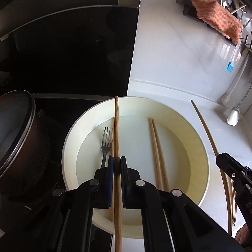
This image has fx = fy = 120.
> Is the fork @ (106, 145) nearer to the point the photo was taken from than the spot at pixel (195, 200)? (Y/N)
N
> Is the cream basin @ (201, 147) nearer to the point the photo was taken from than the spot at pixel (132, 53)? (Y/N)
Y
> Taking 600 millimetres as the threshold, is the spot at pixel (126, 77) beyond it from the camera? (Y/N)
N
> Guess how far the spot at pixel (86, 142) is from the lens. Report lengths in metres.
0.252 metres
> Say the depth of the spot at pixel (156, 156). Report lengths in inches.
10.0 inches
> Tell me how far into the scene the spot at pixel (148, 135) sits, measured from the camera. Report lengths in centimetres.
28.7 centimetres
